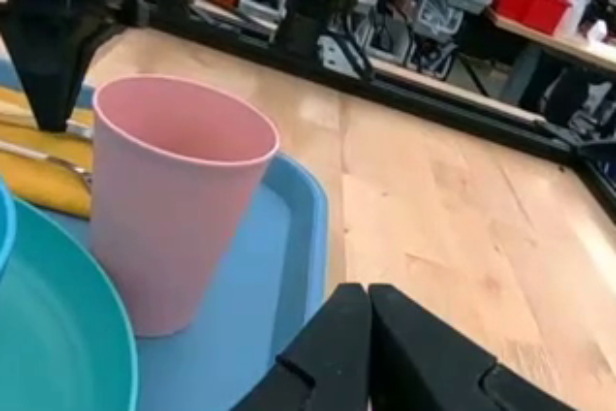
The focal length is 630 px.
Roughly how long would you say the cup is (inches)? Format: JSON
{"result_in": 3.8}

how wide would u say the cup is
I need it in inches. Format: JSON
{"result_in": 2.6}

Work out how far the fork @ <8, 148> is from the camera's viewpoint. I need it in inches. Format: JSON
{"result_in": 14.5}

I want to know how far the yellow napkin is from the camera. I need it in inches. Format: JSON
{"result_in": 14.0}

depth of the cup
I need it in inches. Format: JSON
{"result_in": 11.7}

What's the spatial distance between the cup @ <188, 128> and the fork @ <8, 148> (inches)? Format: JSON
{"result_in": 5.5}

